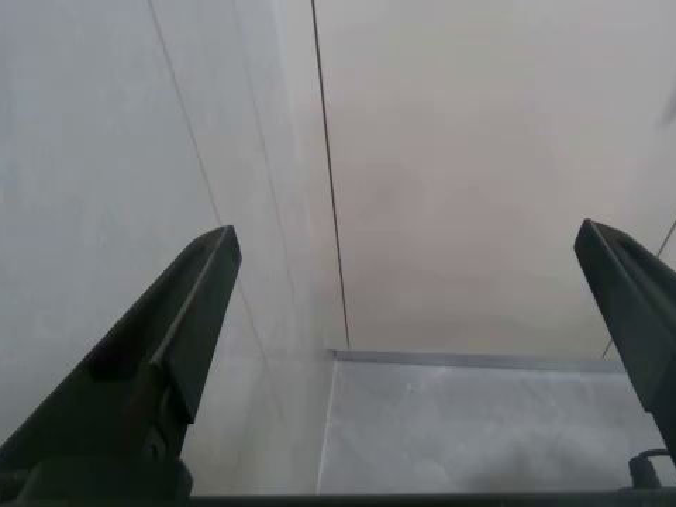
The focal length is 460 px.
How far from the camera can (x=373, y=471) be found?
2.179ft

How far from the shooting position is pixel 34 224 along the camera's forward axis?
0.21 m

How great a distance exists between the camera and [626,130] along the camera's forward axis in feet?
1.57

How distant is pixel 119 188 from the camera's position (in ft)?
0.85

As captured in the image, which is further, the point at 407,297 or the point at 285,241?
the point at 407,297

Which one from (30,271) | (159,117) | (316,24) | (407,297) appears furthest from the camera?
(407,297)

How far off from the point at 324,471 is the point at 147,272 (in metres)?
0.51

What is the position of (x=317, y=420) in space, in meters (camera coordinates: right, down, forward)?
(-0.029, 0.250, 0.687)

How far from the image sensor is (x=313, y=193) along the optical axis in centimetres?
59.0

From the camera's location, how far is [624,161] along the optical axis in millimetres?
504

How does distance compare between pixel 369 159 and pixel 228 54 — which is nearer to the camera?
pixel 228 54

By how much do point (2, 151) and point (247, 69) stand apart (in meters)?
0.26

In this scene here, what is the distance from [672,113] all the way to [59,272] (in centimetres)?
56.5

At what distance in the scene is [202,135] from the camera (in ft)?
1.13

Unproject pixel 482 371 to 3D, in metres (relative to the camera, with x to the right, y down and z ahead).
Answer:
(0.251, 0.203, 0.771)

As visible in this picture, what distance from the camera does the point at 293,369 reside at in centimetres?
56.5

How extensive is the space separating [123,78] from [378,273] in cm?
46.6

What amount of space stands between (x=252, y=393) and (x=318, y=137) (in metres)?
0.29

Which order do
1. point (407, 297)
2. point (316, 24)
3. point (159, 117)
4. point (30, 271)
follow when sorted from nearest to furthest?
1. point (30, 271)
2. point (159, 117)
3. point (316, 24)
4. point (407, 297)

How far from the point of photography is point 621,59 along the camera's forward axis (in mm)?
432

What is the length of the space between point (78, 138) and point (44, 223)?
45 millimetres

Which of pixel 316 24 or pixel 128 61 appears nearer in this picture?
pixel 128 61

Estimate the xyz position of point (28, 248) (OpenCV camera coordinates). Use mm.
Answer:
(-131, -2, 205)
